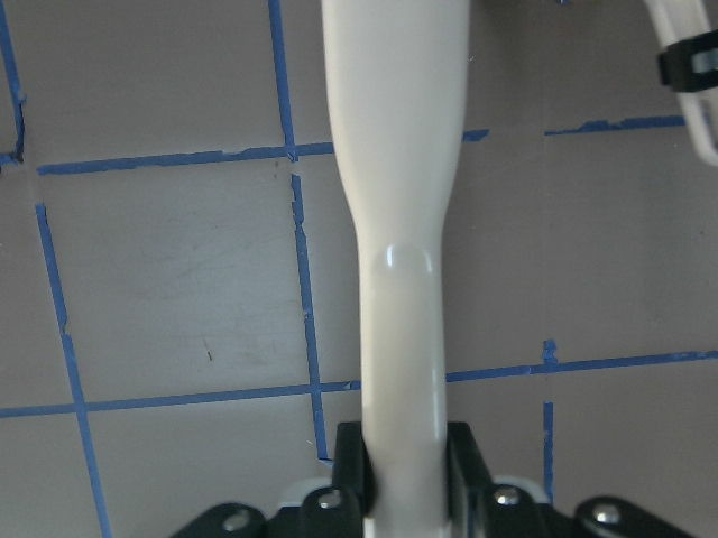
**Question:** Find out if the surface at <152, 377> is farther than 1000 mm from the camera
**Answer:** No

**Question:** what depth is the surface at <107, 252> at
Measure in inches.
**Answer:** 19.6 in

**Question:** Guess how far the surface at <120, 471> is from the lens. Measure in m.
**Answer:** 0.547 m

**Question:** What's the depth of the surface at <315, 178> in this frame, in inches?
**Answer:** 19.2 in

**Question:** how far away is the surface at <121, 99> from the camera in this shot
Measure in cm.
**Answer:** 46.7 cm

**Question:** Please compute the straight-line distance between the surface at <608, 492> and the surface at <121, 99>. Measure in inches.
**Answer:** 25.1 in

